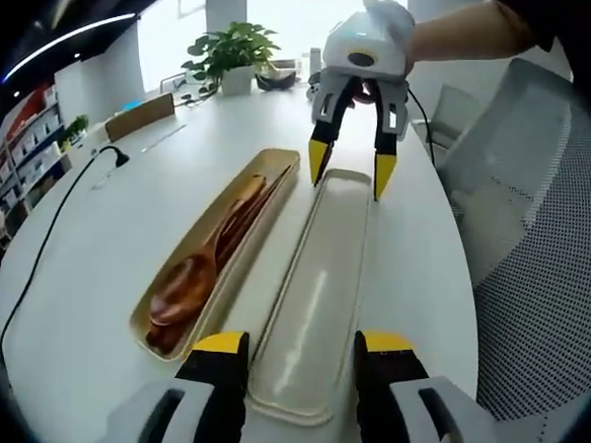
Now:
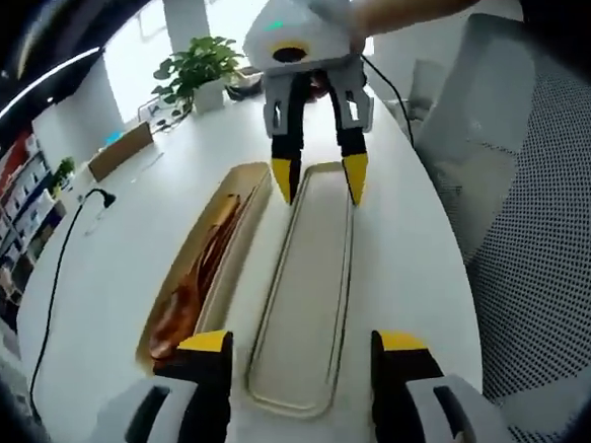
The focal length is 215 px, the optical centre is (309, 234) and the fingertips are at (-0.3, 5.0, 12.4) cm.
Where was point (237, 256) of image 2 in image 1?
[257, 239]
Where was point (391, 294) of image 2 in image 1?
[401, 300]
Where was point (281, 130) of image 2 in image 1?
[327, 117]
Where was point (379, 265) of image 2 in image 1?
[393, 269]
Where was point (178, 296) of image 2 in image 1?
[194, 262]
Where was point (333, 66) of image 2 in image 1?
[389, 80]
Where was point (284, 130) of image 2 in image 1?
[329, 118]
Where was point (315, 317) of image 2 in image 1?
[328, 314]
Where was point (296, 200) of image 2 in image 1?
[316, 196]
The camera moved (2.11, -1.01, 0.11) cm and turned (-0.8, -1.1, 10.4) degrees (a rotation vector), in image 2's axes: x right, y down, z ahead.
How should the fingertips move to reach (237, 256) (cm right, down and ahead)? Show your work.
Match in image 1: (257, 239)
Lens distortion: small
With the camera's turn undone = (257, 239) rotated by (0.8, 1.1, -10.4) degrees = (263, 245)
Parallax in x = 263 - 237 = 26 px
Pixels from centre = 263 - 309 = -46 px
Depth = (focal length × move right - pixels from centre × move ahead) / parallax = (215 × 2.11 - (-46) × 0.11) / 26 = (453.65 - (-5.06)) / 26 = 458.71 / 26 = 17.6 cm
Right of the camera ≈ -6.2 cm
Down from the camera ≈ 2.0 cm
From the fingertips = (right, down, depth) - fingertips = (-6.2, 2.0, 17.6) - (-0.3, 5.0, 12.4) = (-5.9, -3.0, 5.2) cm
Between the fingers? no
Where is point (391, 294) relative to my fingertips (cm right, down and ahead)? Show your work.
Match in image 1: (401, 300)
Lens distortion: too large to triangulate
Depth by eye ≈ 13.9 cm
Right of the camera ≈ 5.8 cm
Down from the camera ≈ 4.2 cm
From the fingertips = (right, down, depth) - fingertips = (5.8, 4.2, 13.9) - (-0.3, 5.0, 12.4) = (6.1, -0.8, 1.5) cm
Between the fingers? no
